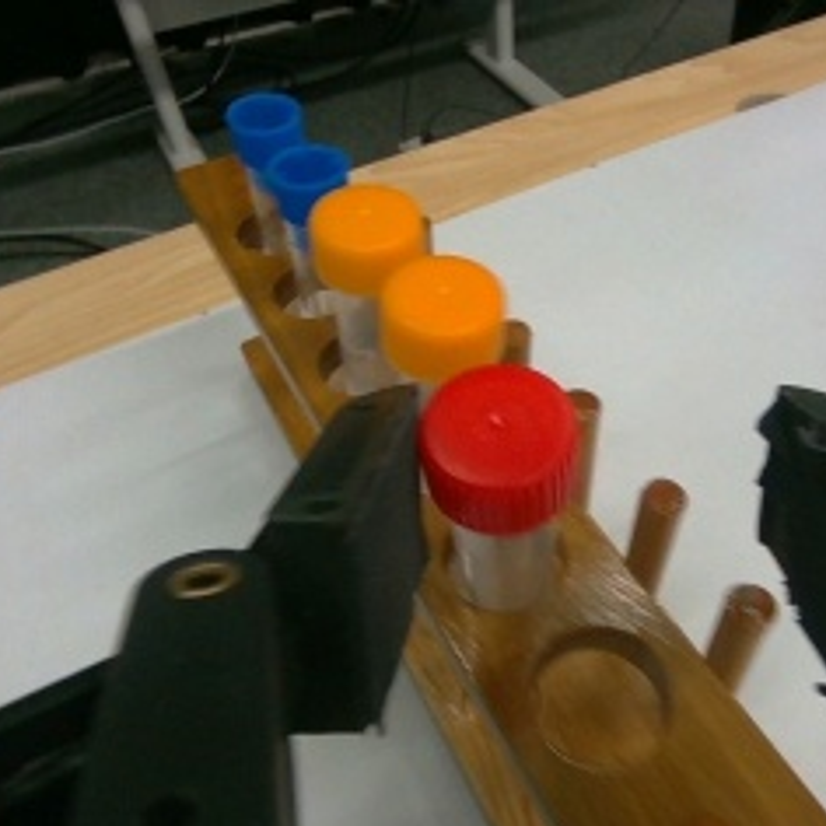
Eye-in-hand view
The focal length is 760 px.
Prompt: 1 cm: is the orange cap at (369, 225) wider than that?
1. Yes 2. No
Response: 1.

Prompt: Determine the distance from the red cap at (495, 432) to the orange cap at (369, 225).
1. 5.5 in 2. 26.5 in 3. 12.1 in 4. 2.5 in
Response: 4.

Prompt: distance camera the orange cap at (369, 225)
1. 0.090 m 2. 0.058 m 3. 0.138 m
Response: 3.

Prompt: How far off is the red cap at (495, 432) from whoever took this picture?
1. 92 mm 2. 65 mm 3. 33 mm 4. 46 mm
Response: 1.

